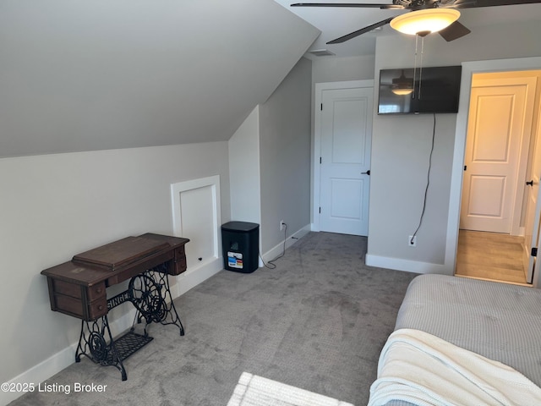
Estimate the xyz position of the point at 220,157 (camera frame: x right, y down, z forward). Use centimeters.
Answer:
(-52, -47, 385)

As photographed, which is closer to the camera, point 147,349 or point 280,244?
point 147,349

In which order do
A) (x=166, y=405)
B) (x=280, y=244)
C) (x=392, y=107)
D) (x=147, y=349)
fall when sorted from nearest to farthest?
(x=166, y=405) < (x=147, y=349) < (x=392, y=107) < (x=280, y=244)

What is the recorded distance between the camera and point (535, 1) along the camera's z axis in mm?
1625

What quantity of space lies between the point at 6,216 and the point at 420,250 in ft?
11.6

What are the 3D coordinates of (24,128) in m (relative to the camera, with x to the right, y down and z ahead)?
(-1.28, -0.39, 1.92)

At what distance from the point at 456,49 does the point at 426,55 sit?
0.25 meters

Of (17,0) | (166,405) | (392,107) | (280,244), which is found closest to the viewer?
(17,0)

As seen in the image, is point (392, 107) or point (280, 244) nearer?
point (392, 107)

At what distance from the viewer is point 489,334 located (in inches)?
66.9

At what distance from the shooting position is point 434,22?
5.63ft

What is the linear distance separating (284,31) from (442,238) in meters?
2.48

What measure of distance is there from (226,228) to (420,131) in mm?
2153

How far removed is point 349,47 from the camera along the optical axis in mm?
4133

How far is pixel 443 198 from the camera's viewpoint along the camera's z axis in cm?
364

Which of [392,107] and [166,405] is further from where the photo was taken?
[392,107]

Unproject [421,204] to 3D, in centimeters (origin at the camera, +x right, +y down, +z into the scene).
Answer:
(152, 1, 373)

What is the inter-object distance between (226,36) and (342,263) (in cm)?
268

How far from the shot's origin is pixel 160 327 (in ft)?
9.27

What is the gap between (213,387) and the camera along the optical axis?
2174 mm

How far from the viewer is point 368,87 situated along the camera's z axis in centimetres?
468

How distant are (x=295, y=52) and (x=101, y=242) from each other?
2288 millimetres

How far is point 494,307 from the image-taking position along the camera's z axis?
1.94 m
